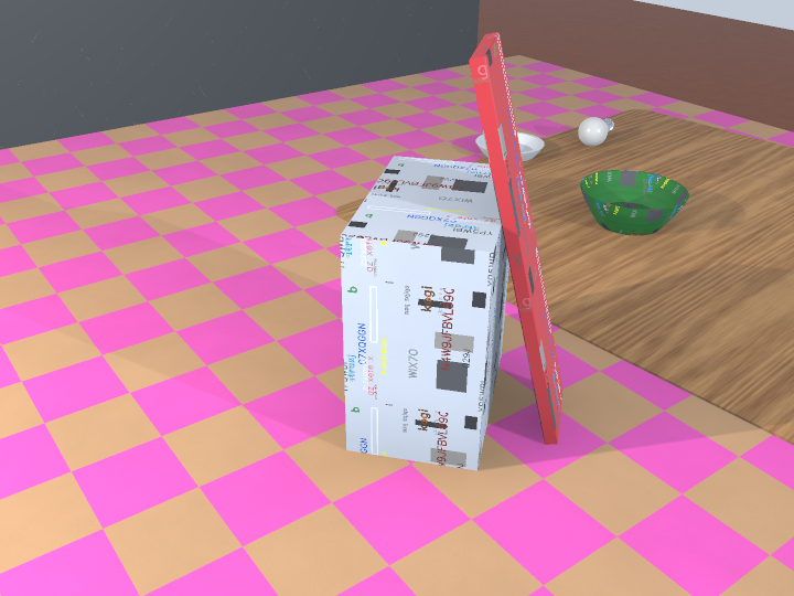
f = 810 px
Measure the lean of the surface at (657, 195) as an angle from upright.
about 31°
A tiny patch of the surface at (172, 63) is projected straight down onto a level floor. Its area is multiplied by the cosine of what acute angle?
about 90°
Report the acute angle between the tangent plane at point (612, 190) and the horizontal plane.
about 59°
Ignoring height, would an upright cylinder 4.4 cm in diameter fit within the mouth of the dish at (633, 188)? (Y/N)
Y
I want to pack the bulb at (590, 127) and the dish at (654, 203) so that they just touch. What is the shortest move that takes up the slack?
about 11.5 cm
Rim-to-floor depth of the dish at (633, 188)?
about 2.0 cm
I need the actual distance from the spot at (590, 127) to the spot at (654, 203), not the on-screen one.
about 14.0 cm
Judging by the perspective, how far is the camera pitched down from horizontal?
about 30°
